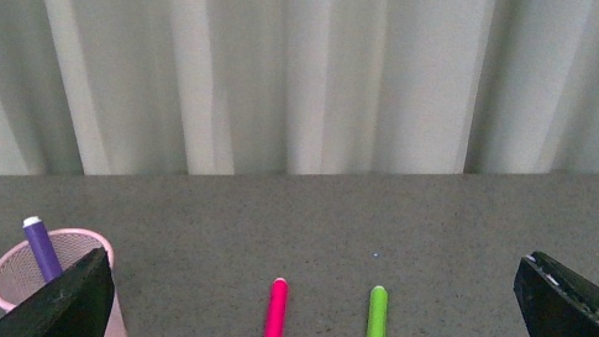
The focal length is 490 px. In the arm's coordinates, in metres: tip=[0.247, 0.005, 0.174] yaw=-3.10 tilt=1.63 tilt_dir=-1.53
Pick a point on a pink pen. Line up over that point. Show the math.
Pink pen: pixel (274, 321)
Going straight down, the gripper lands: below the image
Offset right in the image ~ -0.008 m
Offset up in the image ~ 0.241 m
Image right, in the arm's axes = (cos(yaw), sin(yaw)) = (cos(-3.10), sin(-3.10)) = (-0.999, -0.042)
Image up, in the arm's axes = (-sin(yaw), cos(yaw)) = (0.042, -0.999)
Move = offset right * image right + offset up * image up = -0.008 * (-0.999, -0.042) + 0.241 * (0.042, -0.999) = (0.018, -0.240) m
New position = tip + move = (0.247, 0.005) + (0.018, -0.240) = (0.265, -0.235) m
Distance to move = sqrt(0.018**2 + (-0.240)**2) = 0.241 m
Already lined up (within 0.02 m)? 0.241 >= 0.02, so no
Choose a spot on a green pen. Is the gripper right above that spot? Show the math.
Green pen: pixel (377, 322)
Going straight down, the gripper lands: below the image
Offset right in the image ~ 0.082 m
Offset up in the image ~ 0.238 m
Image right, in the arm's axes = (cos(yaw), sin(yaw)) = (cos(-3.10), sin(-3.10)) = (-0.999, -0.042)
Image up, in the arm's axes = (-sin(yaw), cos(yaw)) = (0.042, -0.999)
Move = offset right * image right + offset up * image up = 0.082 * (-0.999, -0.042) + 0.238 * (0.042, -0.999) = (-0.072, -0.241) m
New position = tip + move = (0.247, 0.005) + (-0.072, -0.241) = (0.175, -0.236) m
Distance to move = sqrt((-0.072)**2 + (-0.241)**2) = 0.252 m
Lined up (within 0.02 m)? 0.252 >= 0.02, so no
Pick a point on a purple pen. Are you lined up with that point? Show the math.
Purple pen: pixel (36, 232)
Going straight down, the gripper lands: below the image
Offset right in the image ~ -0.179 m
Offset up in the image ~ 0.213 m
Image right, in the arm's axes = (cos(yaw), sin(yaw)) = (cos(-3.10), sin(-3.10)) = (-0.999, -0.042)
Image up, in the arm's axes = (-sin(yaw), cos(yaw)) = (0.042, -0.999)
Move = offset right * image right + offset up * image up = -0.179 * (-0.999, -0.042) + 0.213 * (0.042, -0.999) = (0.188, -0.205) m
New position = tip + move = (0.247, 0.005) + (0.188, -0.205) = (0.435, -0.200) m
Distance to move = sqrt(0.188**2 + (-0.205)**2) = 0.278 m
Lined up (within 0.02 m)? 0.278 >= 0.02, so no
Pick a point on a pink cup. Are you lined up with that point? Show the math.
Pink cup: pixel (14, 279)
Going straight down, the gripper lands: below the image
Offset right in the image ~ -0.210 m
Offset up in the image ~ 0.217 m
Image right, in the arm's axes = (cos(yaw), sin(yaw)) = (cos(-3.10), sin(-3.10)) = (-0.999, -0.042)
Image up, in the arm's axes = (-sin(yaw), cos(yaw)) = (0.042, -0.999)
Move = offset right * image right + offset up * image up = -0.210 * (-0.999, -0.042) + 0.217 * (0.042, -0.999) = (0.219, -0.208) m
New position = tip + move = (0.247, 0.005) + (0.219, -0.208) = (0.466, -0.203) m
Distance to move = sqrt(0.219**2 + (-0.208)**2) = 0.302 m
Lined up (within 0.02 m)? 0.302 >= 0.02, so no
